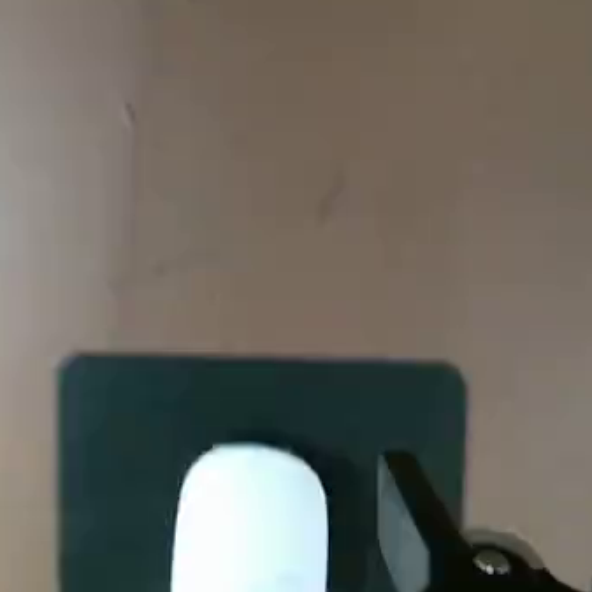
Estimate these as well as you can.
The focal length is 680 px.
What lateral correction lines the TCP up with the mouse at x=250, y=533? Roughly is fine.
Right by 0.02 metres
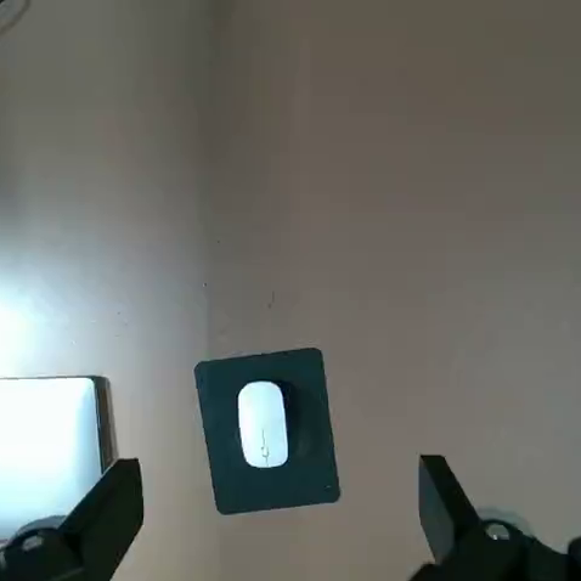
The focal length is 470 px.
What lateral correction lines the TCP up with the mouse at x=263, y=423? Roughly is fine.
Left by 0.05 metres
